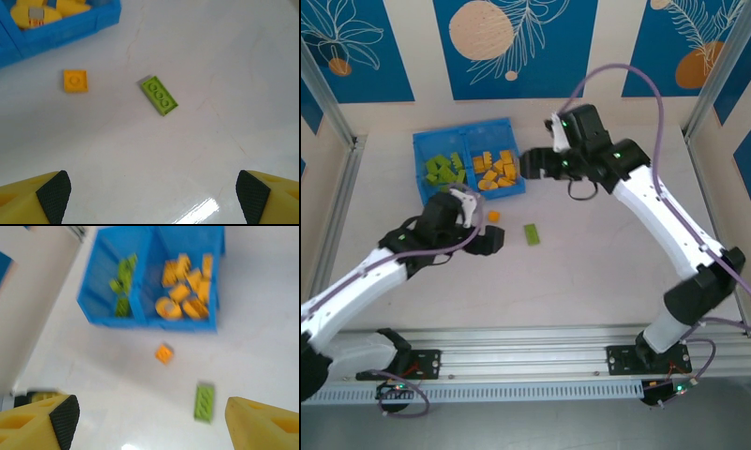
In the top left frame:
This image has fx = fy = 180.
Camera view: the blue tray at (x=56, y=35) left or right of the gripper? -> left
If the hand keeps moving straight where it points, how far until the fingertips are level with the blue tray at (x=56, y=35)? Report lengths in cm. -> ~18.6 cm
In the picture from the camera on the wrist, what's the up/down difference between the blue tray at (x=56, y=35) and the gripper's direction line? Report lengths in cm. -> up 5.9 cm
